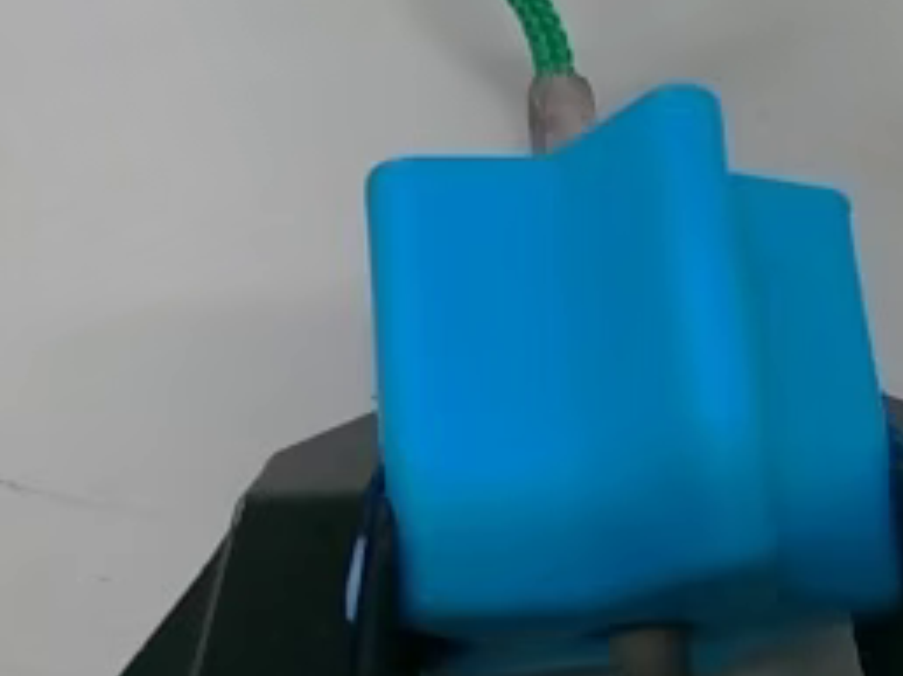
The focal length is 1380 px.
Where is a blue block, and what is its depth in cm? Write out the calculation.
Location: (631, 411)
Endpoints: (384, 418), (869, 346)
Size in the image = √((869 − 384)² + (418 − 346)²) = 490 px
Real size ≈ 2.9 cm
Distance = focal length × real size ÷ size in the image = 1380 × 2.9 ÷ 490 = 8.2 cm
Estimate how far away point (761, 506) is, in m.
0.072
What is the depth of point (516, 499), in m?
0.076
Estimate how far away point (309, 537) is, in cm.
7.3
